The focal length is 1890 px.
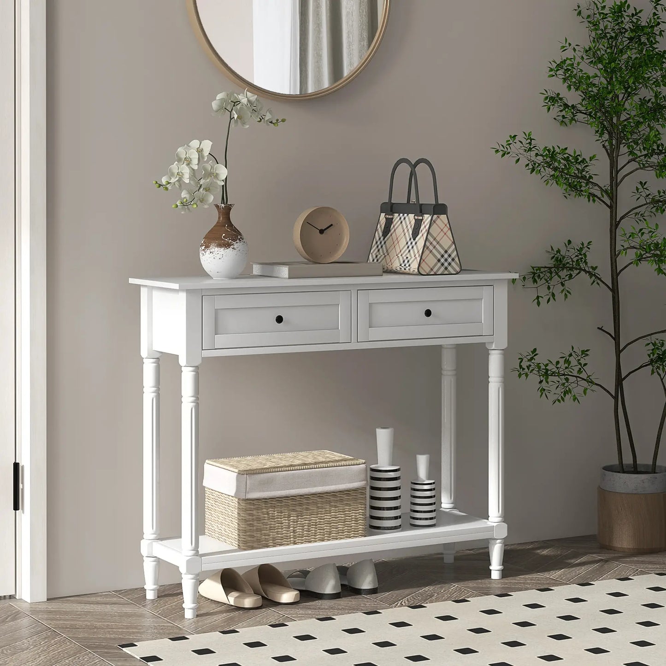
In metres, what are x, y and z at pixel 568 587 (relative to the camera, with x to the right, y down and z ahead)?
(0.67, 0.72, 5.39)

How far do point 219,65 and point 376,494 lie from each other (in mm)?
1302

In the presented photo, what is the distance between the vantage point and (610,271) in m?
6.57

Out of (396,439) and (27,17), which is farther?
(396,439)

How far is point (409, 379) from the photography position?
6.04 metres

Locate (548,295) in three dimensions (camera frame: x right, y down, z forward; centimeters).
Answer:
(73, -13, 637)

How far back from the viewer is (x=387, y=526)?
5.35 m

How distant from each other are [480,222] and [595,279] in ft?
1.69

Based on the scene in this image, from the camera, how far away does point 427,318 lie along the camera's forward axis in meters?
5.27

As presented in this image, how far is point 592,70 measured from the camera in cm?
638

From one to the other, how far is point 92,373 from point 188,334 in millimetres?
621

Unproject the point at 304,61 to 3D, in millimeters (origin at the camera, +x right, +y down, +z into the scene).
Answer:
(-83, -807, 5615)

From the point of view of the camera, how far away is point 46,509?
5184mm

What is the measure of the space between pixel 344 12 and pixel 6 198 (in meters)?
1.24

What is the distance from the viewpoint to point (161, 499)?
5435mm

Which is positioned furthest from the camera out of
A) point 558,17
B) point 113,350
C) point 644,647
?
point 558,17

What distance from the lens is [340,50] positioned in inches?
224

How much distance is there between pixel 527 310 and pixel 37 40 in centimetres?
207

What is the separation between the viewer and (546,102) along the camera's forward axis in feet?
20.4

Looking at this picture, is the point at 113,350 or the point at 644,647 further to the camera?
the point at 113,350

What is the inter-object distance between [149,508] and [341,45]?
1537 millimetres

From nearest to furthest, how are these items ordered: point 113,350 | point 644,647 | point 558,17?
point 644,647 < point 113,350 < point 558,17
